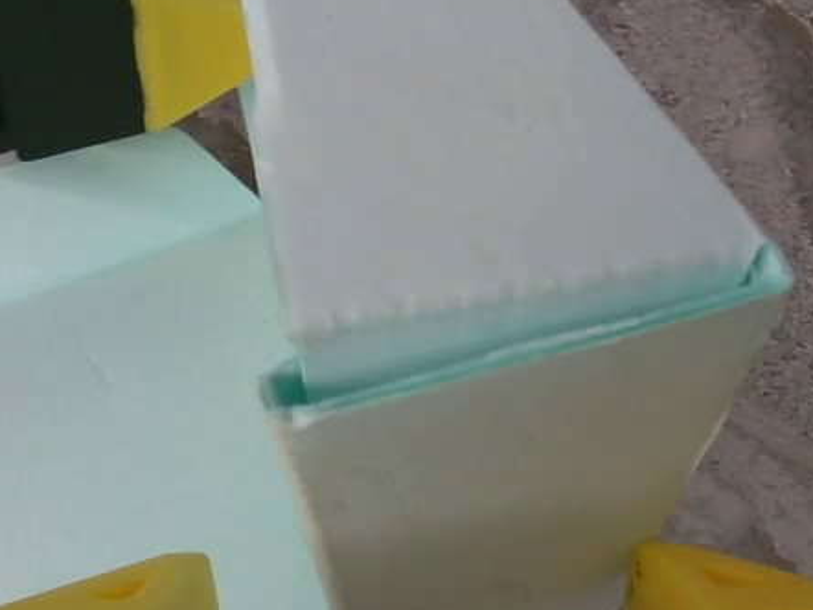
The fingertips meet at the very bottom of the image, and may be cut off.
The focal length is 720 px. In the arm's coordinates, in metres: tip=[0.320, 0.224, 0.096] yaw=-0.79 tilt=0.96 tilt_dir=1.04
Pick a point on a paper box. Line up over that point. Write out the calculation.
Paper box: at (52, 436)
Spot straight below the gripper: (420, 581)
Error right in the image ≈ -0.114 m
Error up in the image ≈ 0.044 m
Image right, in the arm's axes = (cos(yaw), sin(yaw)) = (cos(-0.79), sin(-0.79)) = (0.704, -0.710)
Image up, in the arm's axes = (-sin(yaw), cos(yaw)) = (0.710, 0.704)
Move = error right × image right + error up × image up = -0.114 × (0.704, -0.710) + 0.044 × (0.710, 0.704) = (-0.049, 0.112) m
Target = tip + move = (0.320, 0.224) + (-0.049, 0.112) = (0.271, 0.336) m
Length of the move = √((-0.049)² + 0.112²) = 0.122 m
Lined up before moving (within 0.02 m)? 0.122 ≥ 0.02, so no
